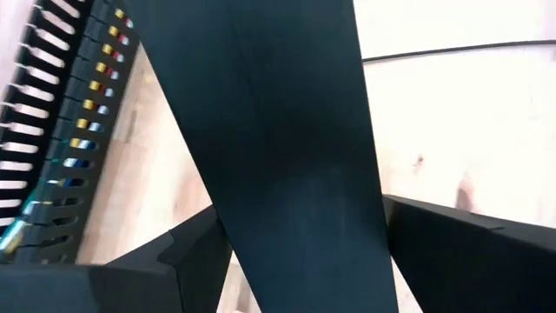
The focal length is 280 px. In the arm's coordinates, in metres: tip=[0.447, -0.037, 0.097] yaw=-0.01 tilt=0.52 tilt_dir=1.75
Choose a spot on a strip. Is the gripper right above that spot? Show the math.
Strip: pixel (278, 156)
Going straight down, the gripper lands at: (306, 206)
Error right in the picture ≈ -0.006 m
Error up in the picture ≈ 0.014 m
Picture right, in the arm's axes = (cos(yaw), sin(yaw)) = (cos(-0.01), sin(-0.01)) = (1.000, -0.010)
Picture up, in the arm's axes = (-sin(yaw), cos(yaw)) = (0.010, 1.000)
Move = error right × picture right + error up × picture up = -0.006 × (1.000, -0.010) + 0.014 × (0.010, 1.000) = (-0.006, 0.014) m
New position = tip + move = (0.447, -0.037) + (-0.006, 0.014) = (0.441, -0.023) m
Length of the move = √((-0.006)² + 0.014²) = 0.015 m
Lined up (within 0.02 m)? 0.015 < 0.02, so yes
